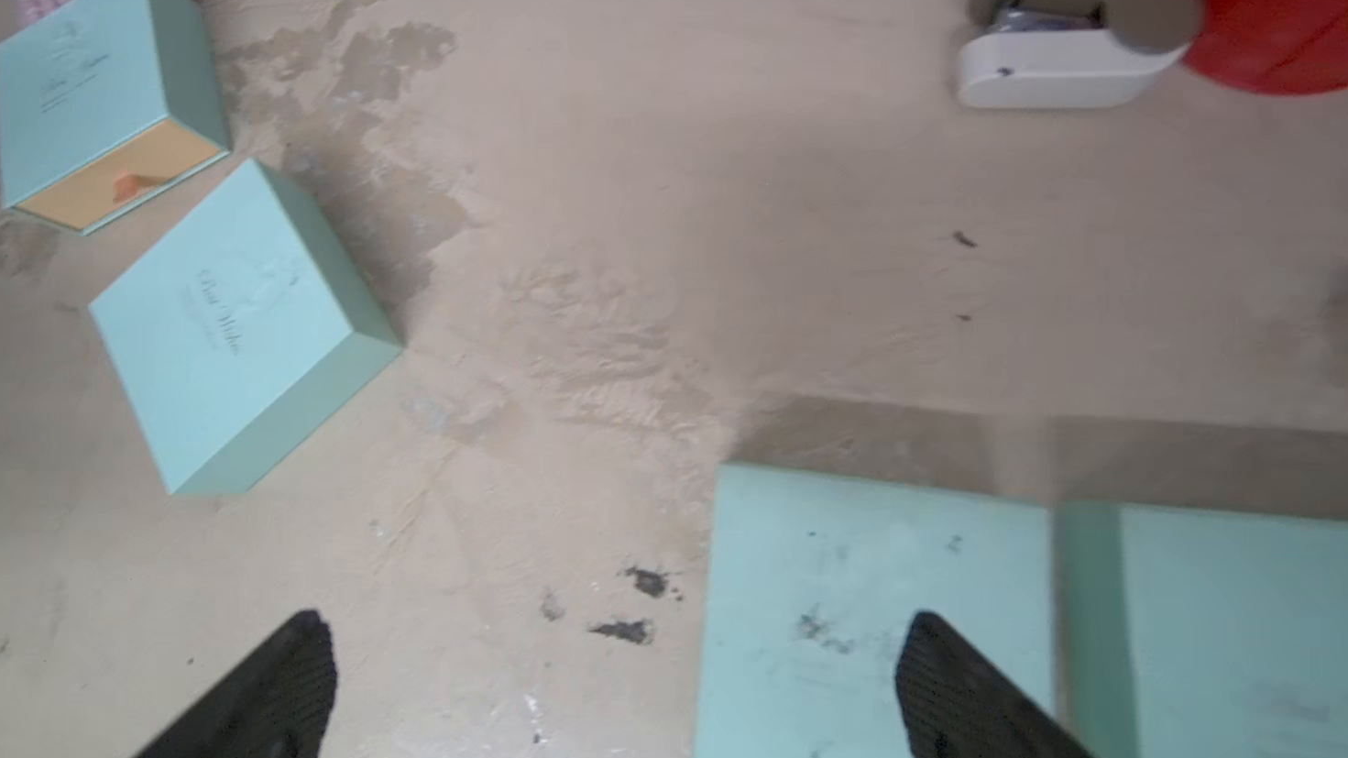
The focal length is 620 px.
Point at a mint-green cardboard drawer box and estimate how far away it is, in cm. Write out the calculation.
Pixel: (244, 323)
Edge pixels: (153, 247), (314, 428)
Size in pixels = sqrt((314 - 153)**2 + (428 - 247)**2) = 242 px
Physical size ~ 10.1 cm
Distance = focal length * physical size / size in pixels = 620 * 10.1 / 242 = 25.9 cm
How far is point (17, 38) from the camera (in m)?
0.314
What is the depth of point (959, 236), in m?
0.228
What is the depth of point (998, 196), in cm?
22.9
